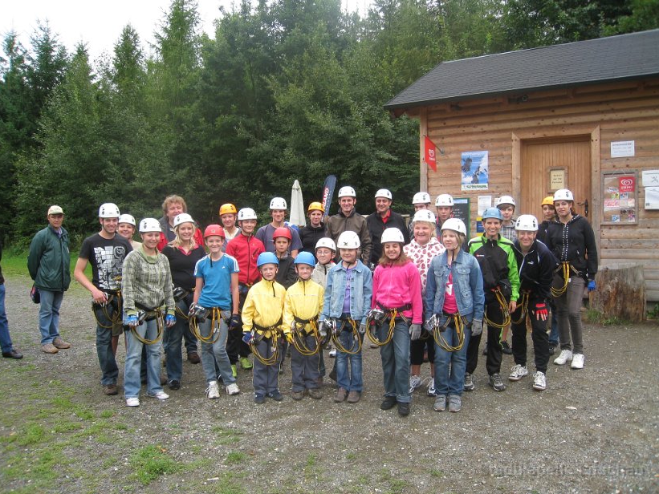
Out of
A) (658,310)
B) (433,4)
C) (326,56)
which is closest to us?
(658,310)

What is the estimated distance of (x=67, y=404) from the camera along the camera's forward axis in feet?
19.1

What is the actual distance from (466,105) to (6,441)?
31.9 feet

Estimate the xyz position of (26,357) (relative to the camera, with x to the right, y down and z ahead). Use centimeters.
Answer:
(-454, 166, 794)

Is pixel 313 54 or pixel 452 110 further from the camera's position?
pixel 313 54

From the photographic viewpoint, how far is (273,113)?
2333 centimetres

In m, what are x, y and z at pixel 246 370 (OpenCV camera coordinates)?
(-1.12, 1.66, 7.07)

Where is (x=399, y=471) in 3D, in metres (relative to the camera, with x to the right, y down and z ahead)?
(0.55, 1.75, 4.14)

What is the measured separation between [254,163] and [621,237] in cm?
1651

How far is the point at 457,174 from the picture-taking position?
11.2 meters

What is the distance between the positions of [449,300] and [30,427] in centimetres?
439

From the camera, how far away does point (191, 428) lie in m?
5.14

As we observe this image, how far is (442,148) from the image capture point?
37.3ft

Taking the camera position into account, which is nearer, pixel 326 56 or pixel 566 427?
pixel 566 427

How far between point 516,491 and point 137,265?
171 inches

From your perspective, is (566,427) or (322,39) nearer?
(566,427)

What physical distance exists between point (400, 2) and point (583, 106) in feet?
95.1

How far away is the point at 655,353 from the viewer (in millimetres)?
7282

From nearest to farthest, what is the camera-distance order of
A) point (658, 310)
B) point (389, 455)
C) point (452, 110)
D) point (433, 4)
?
point (389, 455), point (658, 310), point (452, 110), point (433, 4)

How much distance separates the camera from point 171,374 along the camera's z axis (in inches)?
251

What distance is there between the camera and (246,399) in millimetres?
5930

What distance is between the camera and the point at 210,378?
6.13 m

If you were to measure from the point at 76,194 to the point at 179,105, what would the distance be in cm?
746
